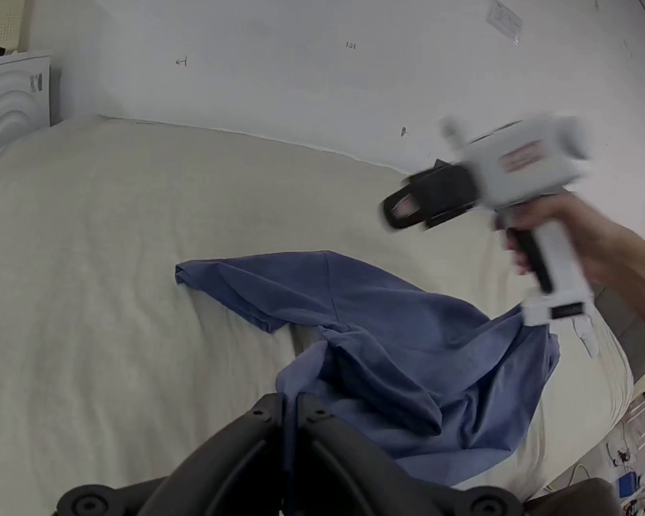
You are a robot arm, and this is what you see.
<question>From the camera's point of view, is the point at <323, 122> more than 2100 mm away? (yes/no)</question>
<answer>No.</answer>
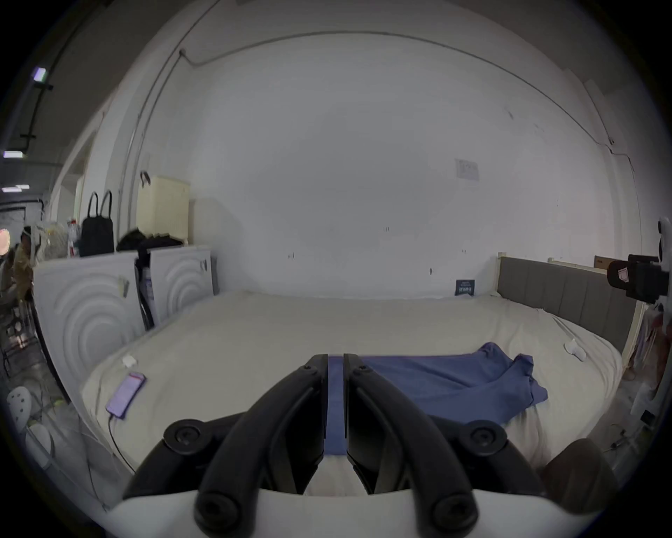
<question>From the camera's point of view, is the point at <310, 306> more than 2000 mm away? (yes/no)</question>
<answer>No.</answer>
